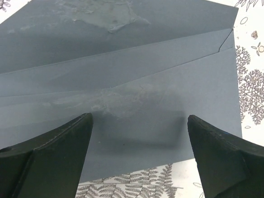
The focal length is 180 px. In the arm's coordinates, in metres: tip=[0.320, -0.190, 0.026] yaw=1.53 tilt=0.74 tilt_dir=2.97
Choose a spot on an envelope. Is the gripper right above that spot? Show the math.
Envelope: pixel (136, 73)
Spot straight below the gripper: (138, 116)
Gap right in the image ≈ -0.002 m
Gap up in the image ≈ 0.038 m
Image right, in the arm's axes = (cos(yaw), sin(yaw)) = (cos(1.53), sin(1.53)) = (0.041, 0.999)
Image up, in the arm's axes = (-sin(yaw), cos(yaw)) = (-0.999, 0.041)
Move = gap right × image right + gap up × image up = -0.002 × (0.041, 0.999) + 0.038 × (-0.999, 0.041) = (-0.038, 0.000) m
Goal = tip + move = (0.320, -0.190) + (-0.038, 0.000) = (0.282, -0.190) m
Distance to move = √((-0.038)² + 0.000²) = 0.038 m
Lined up (within 0.02 m)? 0.038 ≥ 0.02, so no
